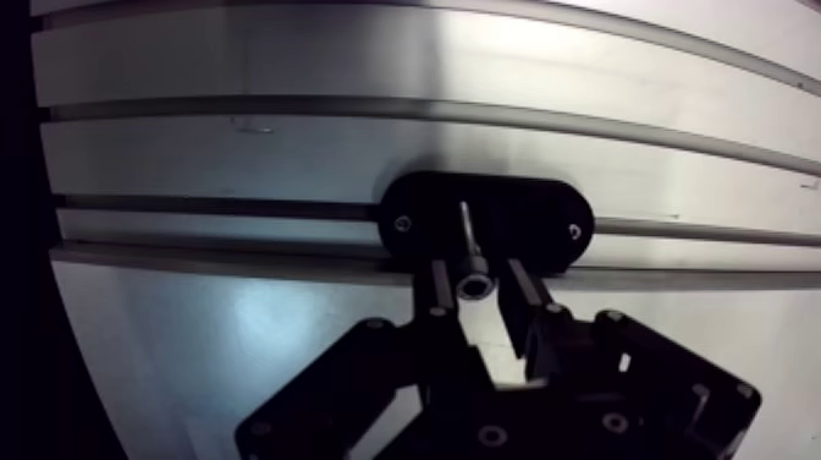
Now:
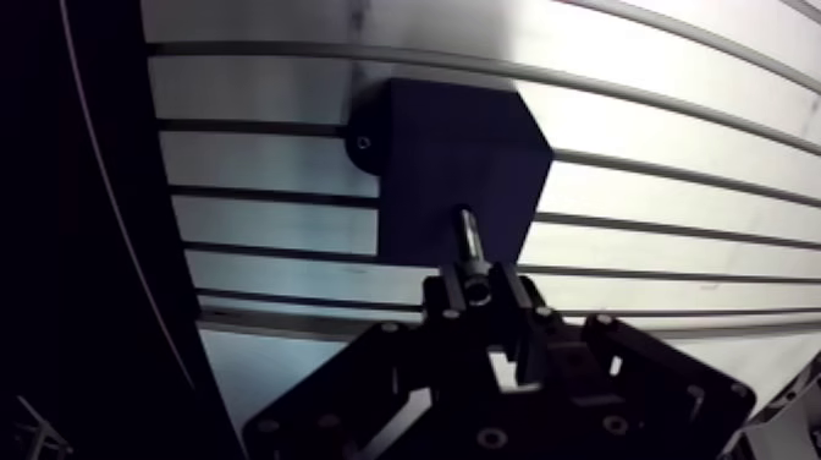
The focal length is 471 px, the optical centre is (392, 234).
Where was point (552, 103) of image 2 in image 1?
out of view
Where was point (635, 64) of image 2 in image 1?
out of view
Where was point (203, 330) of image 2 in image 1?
[56, 262]
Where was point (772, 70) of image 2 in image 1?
out of view
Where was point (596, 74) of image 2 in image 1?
out of view
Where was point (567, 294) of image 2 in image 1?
[617, 181]
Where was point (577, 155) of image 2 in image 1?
out of view
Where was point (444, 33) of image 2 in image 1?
out of view
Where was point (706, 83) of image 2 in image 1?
out of view
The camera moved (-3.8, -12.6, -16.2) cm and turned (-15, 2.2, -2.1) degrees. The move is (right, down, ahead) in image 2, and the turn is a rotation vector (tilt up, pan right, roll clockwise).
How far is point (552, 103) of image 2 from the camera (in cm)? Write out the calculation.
In image 1: out of view, so can't triangulate
Estimated depth ≈ 25.6 cm
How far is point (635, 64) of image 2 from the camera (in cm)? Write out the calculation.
In image 1: out of view, so can't triangulate
Estimated depth ≈ 23.7 cm
